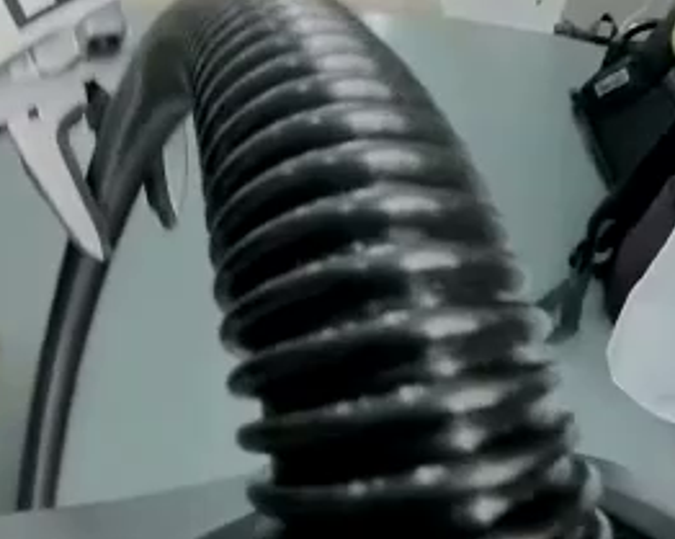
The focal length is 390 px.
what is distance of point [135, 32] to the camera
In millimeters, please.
985 millimeters
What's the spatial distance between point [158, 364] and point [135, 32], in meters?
0.974 meters
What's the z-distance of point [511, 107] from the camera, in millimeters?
682 millimeters
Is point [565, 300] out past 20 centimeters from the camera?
yes
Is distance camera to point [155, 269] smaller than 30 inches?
yes
